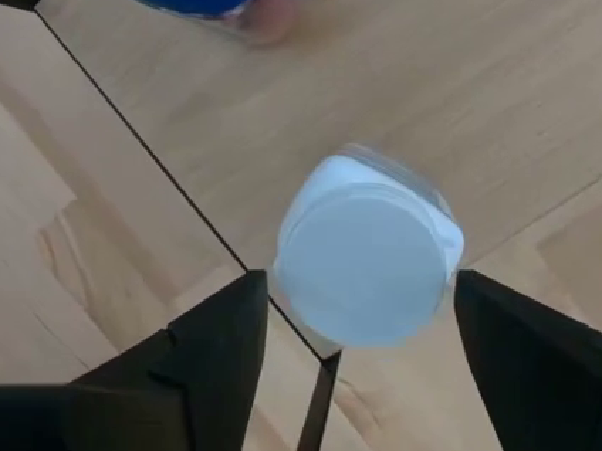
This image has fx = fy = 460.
How should the TCP move, along its own three axes, to reach the white bottle?
0.1 cm to the right, then 1.1 cm up, then 0.2 cm forward
